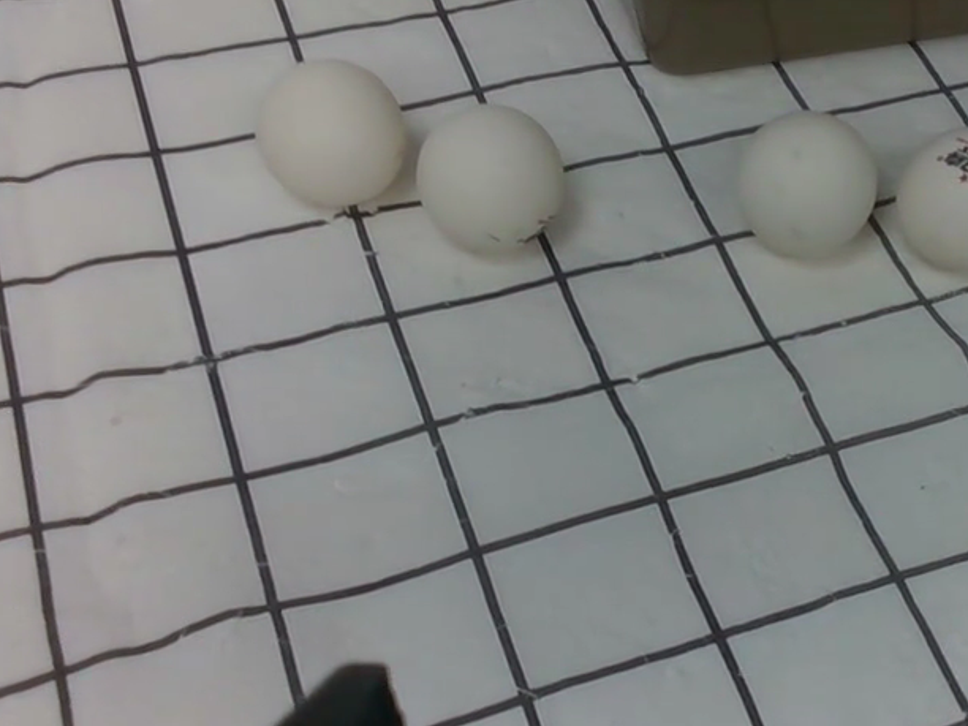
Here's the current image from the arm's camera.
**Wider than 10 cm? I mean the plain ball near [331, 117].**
No.

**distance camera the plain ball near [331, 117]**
It's about 393 mm away.

